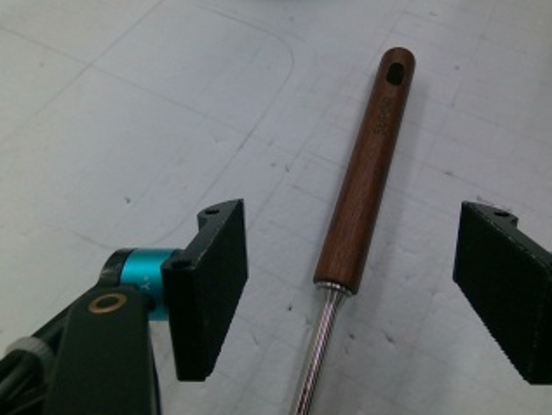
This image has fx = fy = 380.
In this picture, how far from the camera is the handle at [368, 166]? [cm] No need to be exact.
approximately 15 cm
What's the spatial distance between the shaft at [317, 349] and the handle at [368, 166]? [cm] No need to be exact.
approximately 7 cm
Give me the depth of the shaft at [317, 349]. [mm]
approximately 137 mm
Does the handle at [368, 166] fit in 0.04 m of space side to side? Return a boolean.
true
